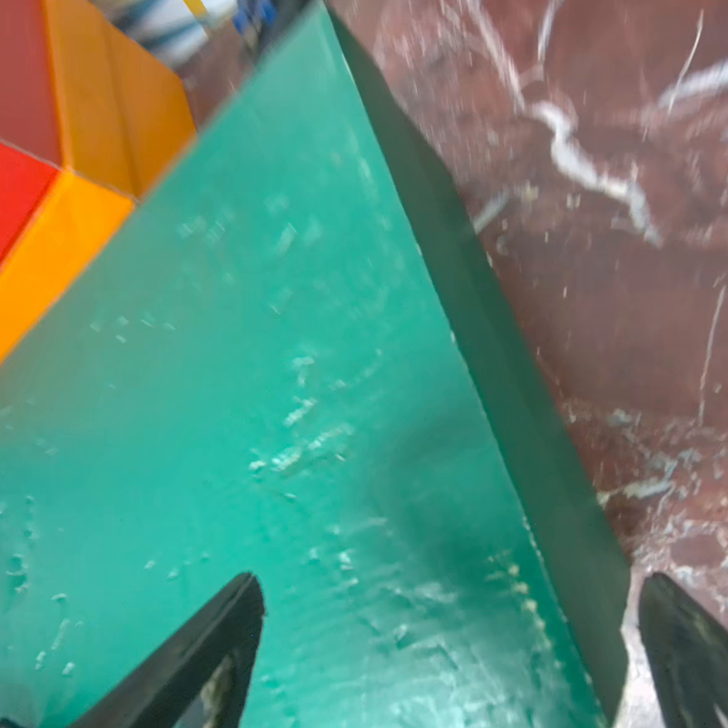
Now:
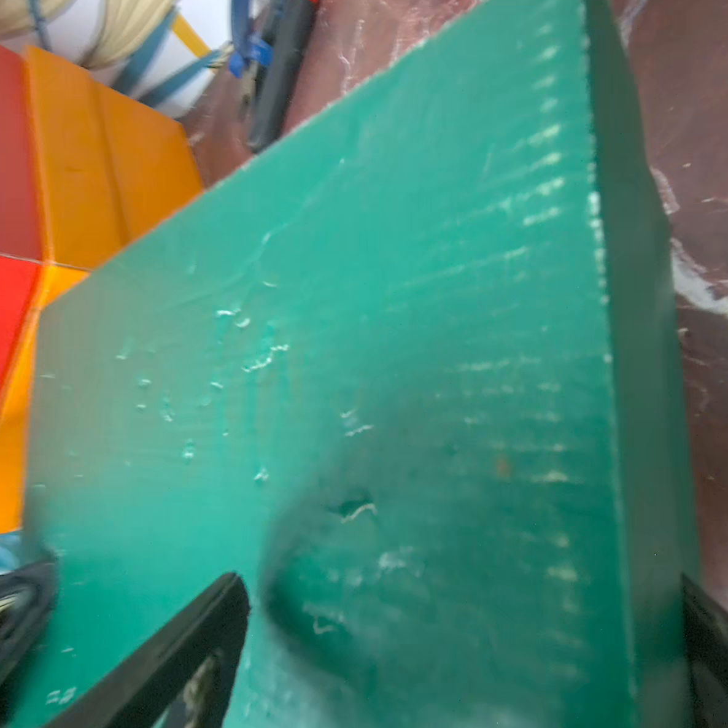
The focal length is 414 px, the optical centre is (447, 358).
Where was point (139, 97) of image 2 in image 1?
[140, 42]
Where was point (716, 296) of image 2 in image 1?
[598, 172]
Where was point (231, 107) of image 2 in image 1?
[227, 59]
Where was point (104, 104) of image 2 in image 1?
[111, 39]
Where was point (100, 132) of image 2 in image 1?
[108, 59]
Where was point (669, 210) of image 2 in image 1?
[573, 126]
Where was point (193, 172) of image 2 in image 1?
[187, 116]
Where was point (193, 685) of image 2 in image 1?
on the gripper
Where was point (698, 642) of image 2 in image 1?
on the gripper
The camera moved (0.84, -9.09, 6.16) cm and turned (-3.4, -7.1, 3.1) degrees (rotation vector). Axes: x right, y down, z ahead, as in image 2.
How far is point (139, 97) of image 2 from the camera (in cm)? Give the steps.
Same point in image 1: (140, 42)
Lens distortion: small, but non-square pixels can throw off triangulation
Depth ≈ 45.3 cm
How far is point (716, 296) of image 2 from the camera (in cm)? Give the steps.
Same point in image 1: (598, 172)
Lens distortion: small, but non-square pixels can throw off triangulation
Depth ≈ 15.0 cm
